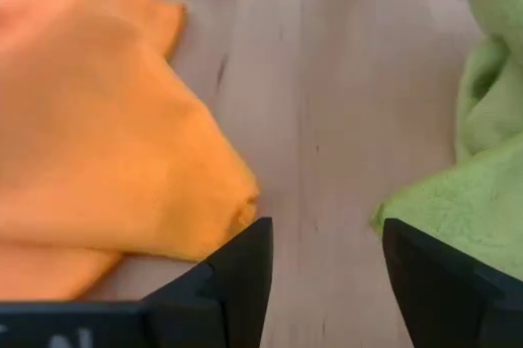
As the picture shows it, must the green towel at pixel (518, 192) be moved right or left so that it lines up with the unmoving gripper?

left

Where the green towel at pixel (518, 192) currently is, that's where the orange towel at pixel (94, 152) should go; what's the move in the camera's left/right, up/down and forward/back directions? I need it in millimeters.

right by 212 mm, down by 20 mm, forward by 5 mm

